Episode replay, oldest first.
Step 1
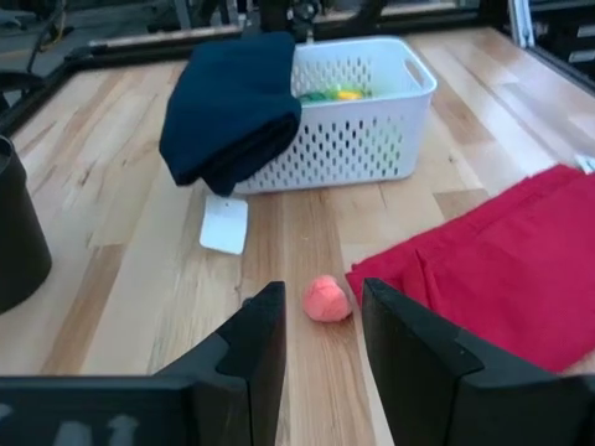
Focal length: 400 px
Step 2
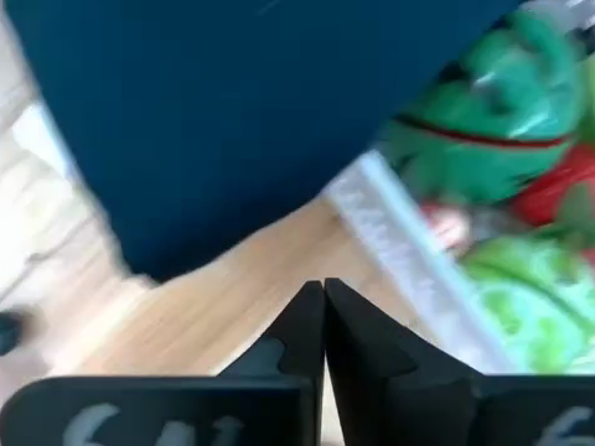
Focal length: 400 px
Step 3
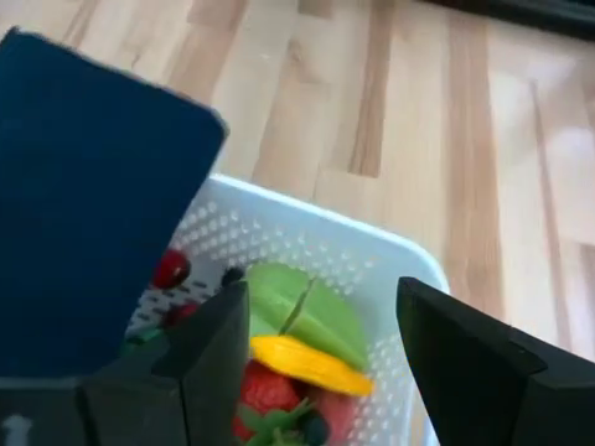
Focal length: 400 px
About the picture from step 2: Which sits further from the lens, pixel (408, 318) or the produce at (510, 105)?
pixel (408, 318)
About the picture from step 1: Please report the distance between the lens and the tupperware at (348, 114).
approx. 31.9 centimetres
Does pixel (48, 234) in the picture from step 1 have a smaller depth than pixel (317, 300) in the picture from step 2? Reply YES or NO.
NO
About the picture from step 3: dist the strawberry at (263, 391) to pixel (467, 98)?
approx. 29.0 centimetres
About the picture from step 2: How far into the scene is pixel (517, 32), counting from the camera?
approx. 11.9 centimetres
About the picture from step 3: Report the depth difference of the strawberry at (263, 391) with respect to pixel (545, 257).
approx. -10.5 centimetres
